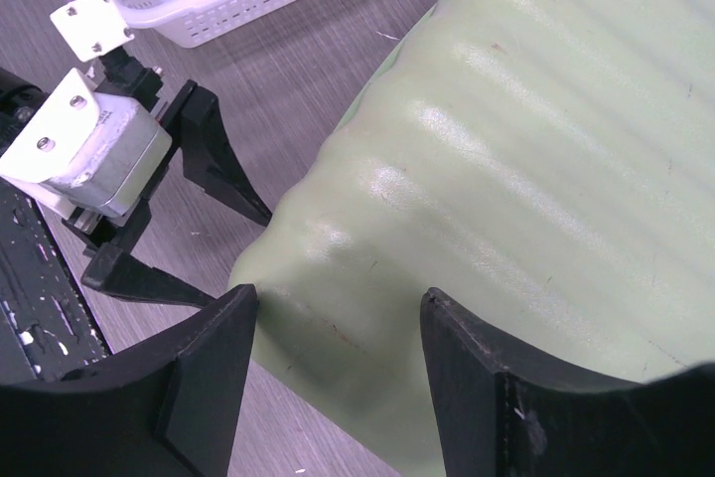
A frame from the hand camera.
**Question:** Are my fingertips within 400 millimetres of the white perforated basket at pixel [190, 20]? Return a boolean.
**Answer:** true

